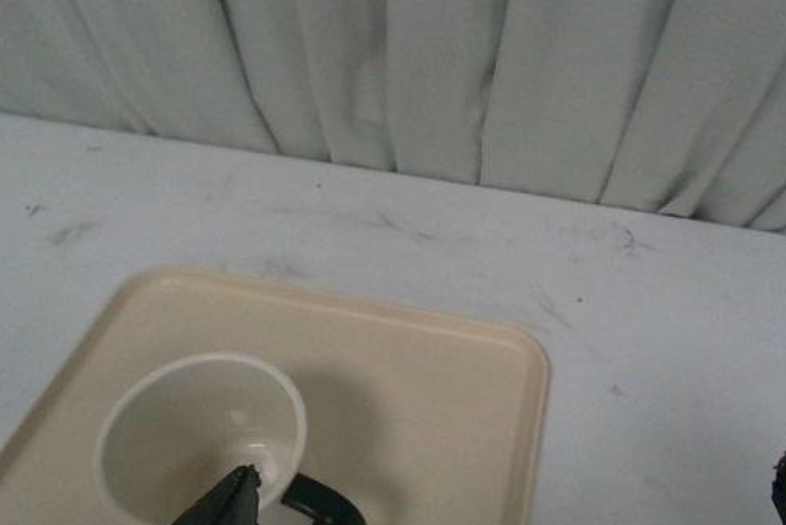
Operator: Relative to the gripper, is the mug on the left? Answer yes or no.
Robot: yes
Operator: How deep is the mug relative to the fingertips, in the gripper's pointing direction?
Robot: 20.3 centimeters
